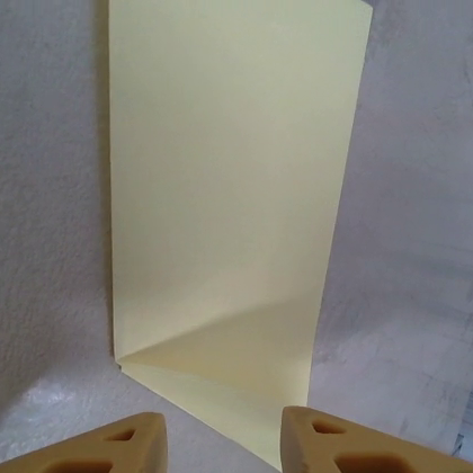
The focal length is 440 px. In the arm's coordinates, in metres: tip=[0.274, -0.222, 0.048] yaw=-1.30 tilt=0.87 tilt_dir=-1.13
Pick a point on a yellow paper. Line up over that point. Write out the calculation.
Yellow paper: pixel (234, 92)
Where the gripper would land: (121, 371)
Error right in the image ≈ 0.041 m
Error up in the image ≈ 0.070 m
Image right, in the arm's axes = (cos(yaw), sin(yaw)) = (cos(-1.30), sin(-1.30)) = (0.267, -0.964)
Image up, in the arm's axes = (-sin(yaw), cos(yaw)) = (0.964, 0.267)
Move = error right × image right + error up × image up = 0.041 × (0.267, -0.964) + 0.070 × (0.964, 0.267) = (0.078, -0.021) m
New position = tip + move = (0.274, -0.222) + (0.078, -0.021) = (0.352, -0.243) m
Distance to move = √(0.078² + (-0.021)²) = 0.081 m
Lined up to begin with (within 0.02 m)? 0.081 ≥ 0.02, so no
